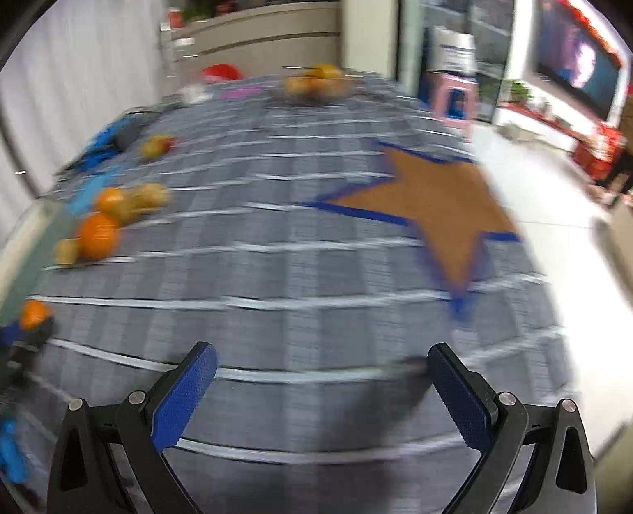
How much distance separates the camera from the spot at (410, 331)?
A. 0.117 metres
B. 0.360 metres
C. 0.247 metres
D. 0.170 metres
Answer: A. 0.117 metres
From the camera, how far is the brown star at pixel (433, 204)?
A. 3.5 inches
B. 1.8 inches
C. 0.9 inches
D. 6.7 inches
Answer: D. 6.7 inches
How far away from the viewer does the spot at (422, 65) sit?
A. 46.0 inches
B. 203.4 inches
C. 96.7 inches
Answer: A. 46.0 inches
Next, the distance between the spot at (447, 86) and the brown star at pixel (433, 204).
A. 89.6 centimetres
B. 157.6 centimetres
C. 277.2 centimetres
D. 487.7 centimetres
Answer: B. 157.6 centimetres
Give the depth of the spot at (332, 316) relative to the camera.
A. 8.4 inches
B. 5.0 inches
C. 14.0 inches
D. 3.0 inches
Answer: B. 5.0 inches
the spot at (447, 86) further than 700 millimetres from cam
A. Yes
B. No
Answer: A. Yes
